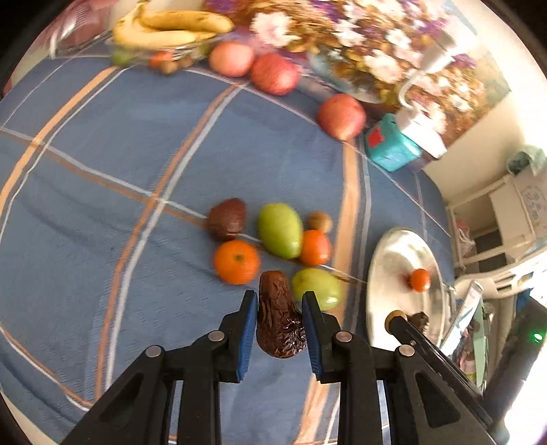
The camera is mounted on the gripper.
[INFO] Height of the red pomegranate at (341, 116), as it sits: 0.060 metres
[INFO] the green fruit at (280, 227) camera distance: 0.182 metres
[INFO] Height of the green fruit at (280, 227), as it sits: 0.030 metres
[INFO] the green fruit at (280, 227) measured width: 0.041 metres
